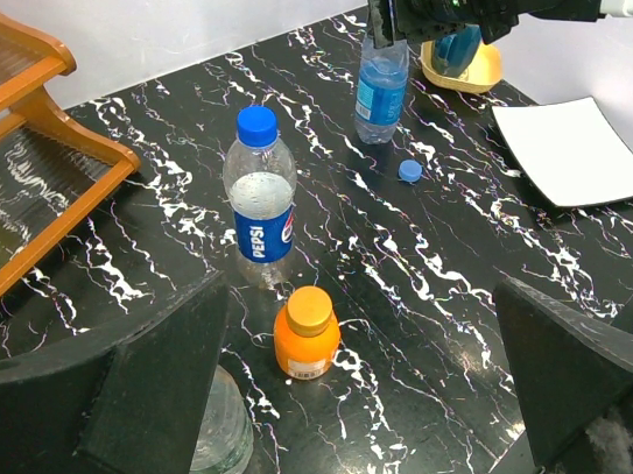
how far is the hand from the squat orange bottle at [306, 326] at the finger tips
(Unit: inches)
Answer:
9.8 inches.
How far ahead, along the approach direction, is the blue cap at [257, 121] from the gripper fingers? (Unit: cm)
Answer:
20.1 centimeters.
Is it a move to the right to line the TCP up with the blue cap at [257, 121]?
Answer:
No.
